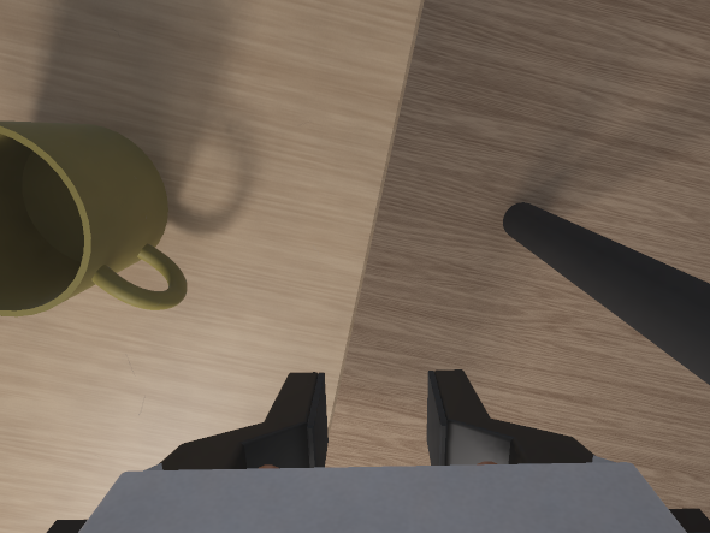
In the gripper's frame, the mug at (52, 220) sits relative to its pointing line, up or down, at 0.7 inches up.
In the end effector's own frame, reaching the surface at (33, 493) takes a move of 10.1 inches to the left, 7.5 inches down and 7.0 inches forward.
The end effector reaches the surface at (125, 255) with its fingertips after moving 5.2 inches to the left, 0.3 inches up and 5.3 inches forward.
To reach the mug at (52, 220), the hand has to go left.
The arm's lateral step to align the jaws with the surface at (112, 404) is 7.3 inches to the left.
